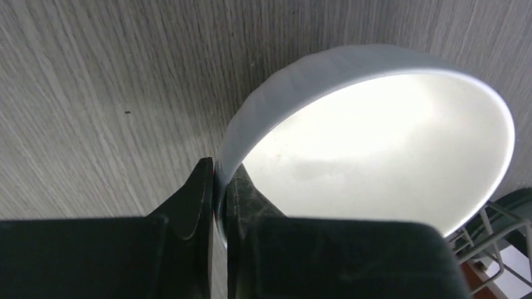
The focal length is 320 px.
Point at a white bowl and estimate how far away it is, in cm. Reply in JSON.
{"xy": [368, 137], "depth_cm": 16.7}
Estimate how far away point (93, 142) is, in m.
0.155
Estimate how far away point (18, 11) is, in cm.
11.5
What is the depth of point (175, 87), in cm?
15.2
